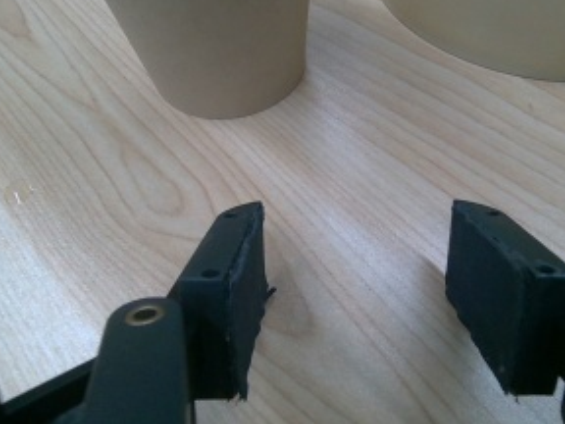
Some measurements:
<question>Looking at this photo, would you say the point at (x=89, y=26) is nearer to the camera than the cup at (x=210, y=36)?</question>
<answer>No.</answer>
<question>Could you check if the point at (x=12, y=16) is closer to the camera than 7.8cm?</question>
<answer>No.</answer>
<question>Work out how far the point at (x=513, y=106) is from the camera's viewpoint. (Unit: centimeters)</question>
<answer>About 13.5cm.</answer>
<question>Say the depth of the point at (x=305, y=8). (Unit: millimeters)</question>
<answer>About 126mm.</answer>
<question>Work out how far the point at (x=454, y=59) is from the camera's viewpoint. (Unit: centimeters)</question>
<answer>About 14.8cm.</answer>
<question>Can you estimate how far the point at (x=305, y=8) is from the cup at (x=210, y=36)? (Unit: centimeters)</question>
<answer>About 3.3cm.</answer>
